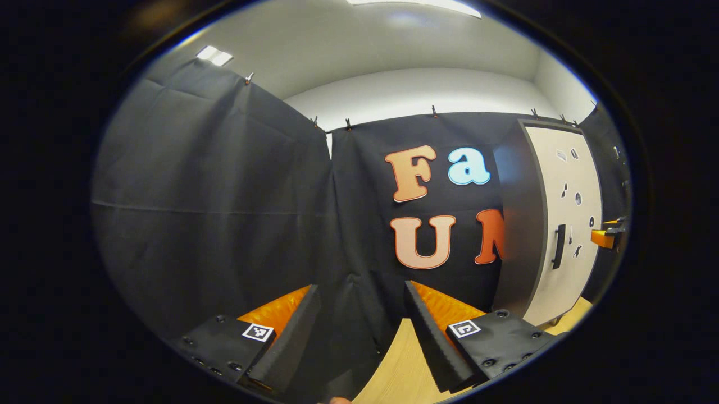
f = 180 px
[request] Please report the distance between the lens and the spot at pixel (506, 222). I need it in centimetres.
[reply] around 57.7 centimetres
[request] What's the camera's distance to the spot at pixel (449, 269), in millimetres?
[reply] around 813 millimetres
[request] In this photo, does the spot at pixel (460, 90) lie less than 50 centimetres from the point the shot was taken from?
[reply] no
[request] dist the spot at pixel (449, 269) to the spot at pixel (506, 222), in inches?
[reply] around 16.2 inches
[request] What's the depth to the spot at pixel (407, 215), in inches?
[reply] around 36.9 inches
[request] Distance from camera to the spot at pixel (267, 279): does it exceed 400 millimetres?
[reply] yes
